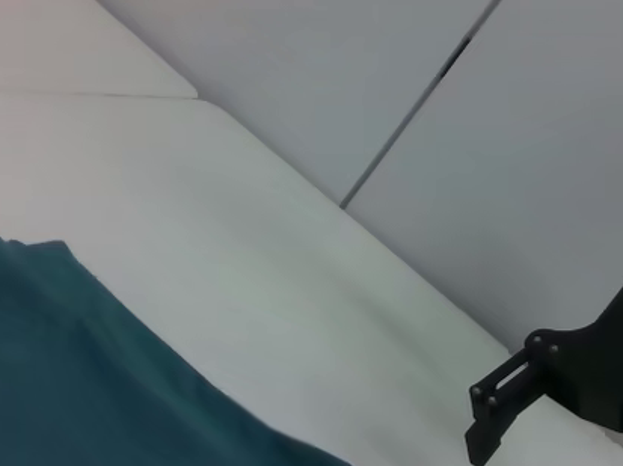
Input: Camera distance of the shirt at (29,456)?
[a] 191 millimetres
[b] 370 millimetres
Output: b
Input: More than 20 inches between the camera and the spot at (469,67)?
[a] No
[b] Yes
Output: b
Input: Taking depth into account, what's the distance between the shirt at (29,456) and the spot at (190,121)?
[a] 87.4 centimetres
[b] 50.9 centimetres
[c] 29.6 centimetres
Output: b
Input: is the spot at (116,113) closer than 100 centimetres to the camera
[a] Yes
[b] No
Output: a
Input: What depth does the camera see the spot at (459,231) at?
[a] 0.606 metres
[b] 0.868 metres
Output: b
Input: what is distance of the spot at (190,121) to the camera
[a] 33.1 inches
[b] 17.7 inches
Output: a
